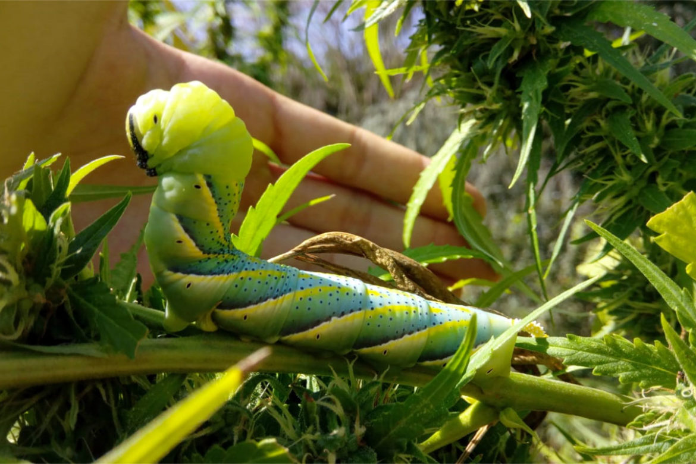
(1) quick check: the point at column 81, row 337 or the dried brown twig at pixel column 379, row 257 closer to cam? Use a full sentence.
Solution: Of the dried brown twig at pixel column 379, row 257 and the point at column 81, row 337, the one nearer the lens is the point at column 81, row 337.
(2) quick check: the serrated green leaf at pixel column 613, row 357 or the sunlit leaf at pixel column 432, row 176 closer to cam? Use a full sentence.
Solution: Of the sunlit leaf at pixel column 432, row 176 and the serrated green leaf at pixel column 613, row 357, the one nearer the lens is the serrated green leaf.
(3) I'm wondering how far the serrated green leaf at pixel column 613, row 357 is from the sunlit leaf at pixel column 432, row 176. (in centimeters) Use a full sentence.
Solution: distance from the sunlit leaf at pixel column 432, row 176 to the serrated green leaf at pixel column 613, row 357 is roughly 9.8 centimeters
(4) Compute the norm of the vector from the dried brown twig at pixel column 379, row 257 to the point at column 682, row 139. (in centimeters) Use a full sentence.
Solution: Taking depth into account, the dried brown twig at pixel column 379, row 257 and the point at column 682, row 139 are 8.3 centimeters apart.
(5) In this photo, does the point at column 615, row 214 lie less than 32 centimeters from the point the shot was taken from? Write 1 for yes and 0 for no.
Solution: 1
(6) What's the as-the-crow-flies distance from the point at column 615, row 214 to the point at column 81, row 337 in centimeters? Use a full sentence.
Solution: The point at column 615, row 214 and the point at column 81, row 337 sit about 14.2 centimeters from each other.
